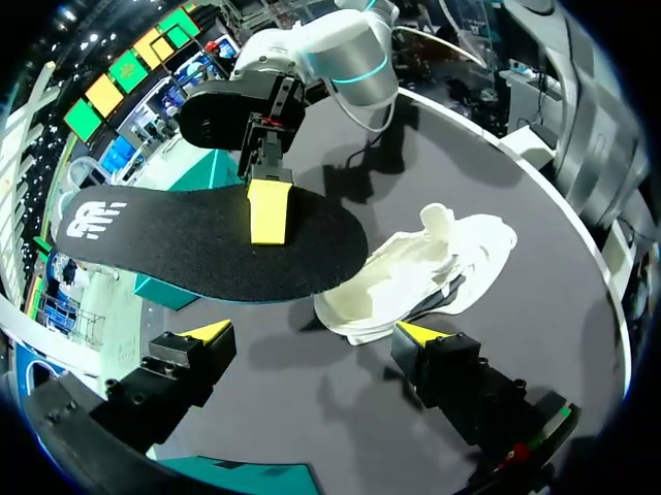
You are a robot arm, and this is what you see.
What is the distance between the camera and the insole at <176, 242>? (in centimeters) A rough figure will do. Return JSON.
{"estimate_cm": 11}

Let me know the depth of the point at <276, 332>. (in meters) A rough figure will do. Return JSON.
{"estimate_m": 0.35}

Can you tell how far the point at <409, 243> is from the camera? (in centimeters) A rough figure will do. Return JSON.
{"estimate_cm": 23}

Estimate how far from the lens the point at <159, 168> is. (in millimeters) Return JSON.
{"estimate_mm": 3854}

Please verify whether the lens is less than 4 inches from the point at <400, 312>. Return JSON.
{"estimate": false}

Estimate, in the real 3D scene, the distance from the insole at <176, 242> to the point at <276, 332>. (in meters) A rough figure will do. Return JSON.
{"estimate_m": 0.29}

